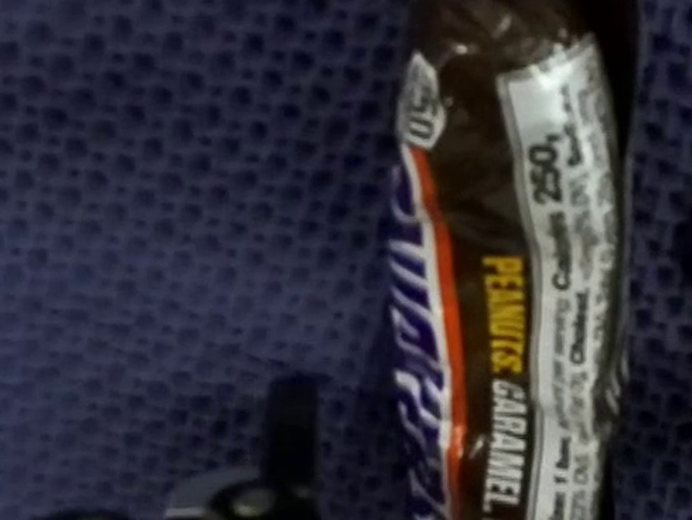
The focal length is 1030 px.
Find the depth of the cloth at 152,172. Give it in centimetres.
approximately 16.1 cm
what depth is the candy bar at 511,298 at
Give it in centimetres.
approximately 14.6 cm
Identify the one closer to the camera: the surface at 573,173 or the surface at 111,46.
the surface at 573,173
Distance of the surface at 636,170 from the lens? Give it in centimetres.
approximately 15.6 cm
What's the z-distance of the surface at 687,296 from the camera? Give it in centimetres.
approximately 16.4 cm
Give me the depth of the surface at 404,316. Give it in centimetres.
approximately 15.4 cm
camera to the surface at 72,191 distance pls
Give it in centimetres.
approximately 16.3 cm
